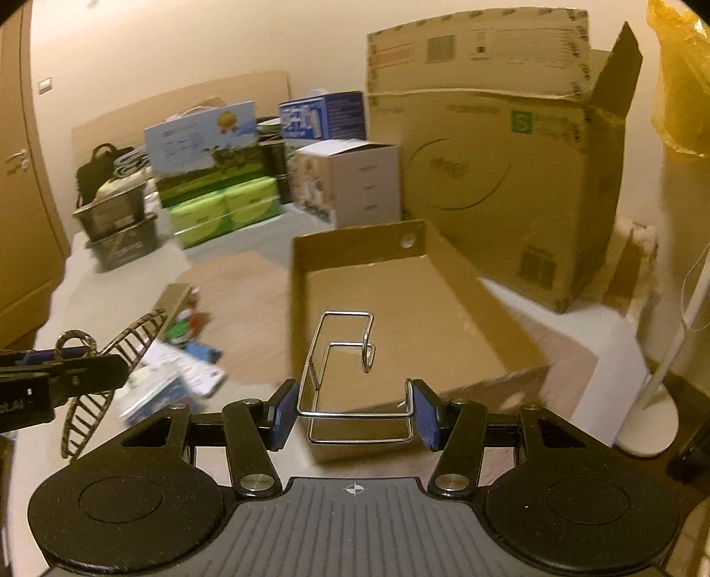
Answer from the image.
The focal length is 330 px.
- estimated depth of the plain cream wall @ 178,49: 48.1 inches
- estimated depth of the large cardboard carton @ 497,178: 15.0 inches
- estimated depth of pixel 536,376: 9.6 inches
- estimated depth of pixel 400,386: 12.8 inches
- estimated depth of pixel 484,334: 14.4 inches
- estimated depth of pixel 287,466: 10.3 inches
